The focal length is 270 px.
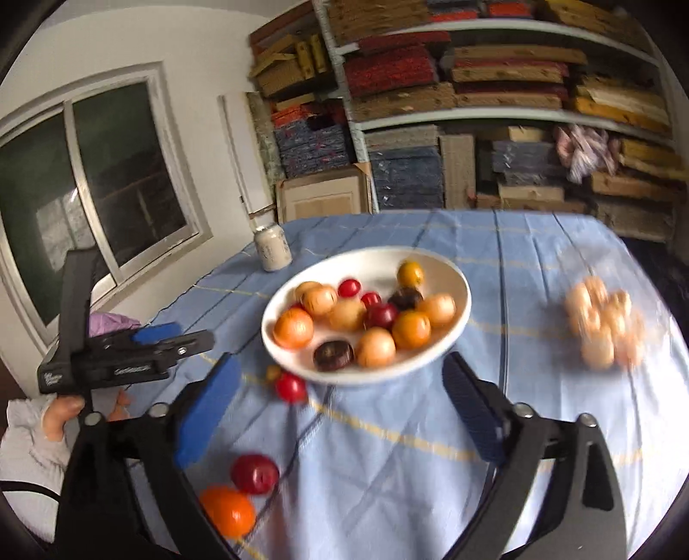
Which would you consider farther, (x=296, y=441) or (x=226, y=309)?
(x=226, y=309)

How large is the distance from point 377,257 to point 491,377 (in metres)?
0.26

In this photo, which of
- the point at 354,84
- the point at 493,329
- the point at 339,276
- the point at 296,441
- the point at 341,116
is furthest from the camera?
the point at 341,116

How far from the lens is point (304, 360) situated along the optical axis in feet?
0.92

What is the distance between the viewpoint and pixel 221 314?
0.44 m

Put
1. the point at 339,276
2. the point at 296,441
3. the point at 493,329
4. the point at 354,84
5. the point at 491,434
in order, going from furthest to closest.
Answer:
the point at 354,84
the point at 339,276
the point at 493,329
the point at 296,441
the point at 491,434

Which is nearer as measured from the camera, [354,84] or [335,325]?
[335,325]

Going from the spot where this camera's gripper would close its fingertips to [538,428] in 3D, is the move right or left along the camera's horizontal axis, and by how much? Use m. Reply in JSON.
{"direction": "right", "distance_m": 0.059}

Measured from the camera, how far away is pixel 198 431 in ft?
0.24

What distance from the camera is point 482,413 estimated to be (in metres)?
0.07

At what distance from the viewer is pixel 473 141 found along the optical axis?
3.397 ft

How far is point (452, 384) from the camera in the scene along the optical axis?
102 millimetres

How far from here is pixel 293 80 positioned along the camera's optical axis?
1261 mm

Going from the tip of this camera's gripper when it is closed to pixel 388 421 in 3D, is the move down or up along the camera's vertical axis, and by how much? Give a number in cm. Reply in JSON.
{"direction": "down", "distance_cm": 8.4}

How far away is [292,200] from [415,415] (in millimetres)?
1571

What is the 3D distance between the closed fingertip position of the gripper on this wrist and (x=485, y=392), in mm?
72

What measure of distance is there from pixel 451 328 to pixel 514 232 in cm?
35.1

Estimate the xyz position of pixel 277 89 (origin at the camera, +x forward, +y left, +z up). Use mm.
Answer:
(1337, 413, 1256)

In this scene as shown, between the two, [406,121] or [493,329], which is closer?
[493,329]

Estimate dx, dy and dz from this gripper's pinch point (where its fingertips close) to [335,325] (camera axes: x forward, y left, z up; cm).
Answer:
(17.9, 0.8, -1.2)

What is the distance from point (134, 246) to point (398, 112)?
1.52 metres

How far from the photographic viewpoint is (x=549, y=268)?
1.056 ft

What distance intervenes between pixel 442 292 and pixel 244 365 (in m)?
0.27

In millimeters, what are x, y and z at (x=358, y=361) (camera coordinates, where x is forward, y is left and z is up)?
(250, -18, -76)

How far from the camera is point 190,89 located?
103.5cm

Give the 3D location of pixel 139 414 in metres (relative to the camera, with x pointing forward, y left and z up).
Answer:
(0.253, 0.281, -0.182)

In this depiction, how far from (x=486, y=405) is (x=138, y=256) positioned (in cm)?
150.3
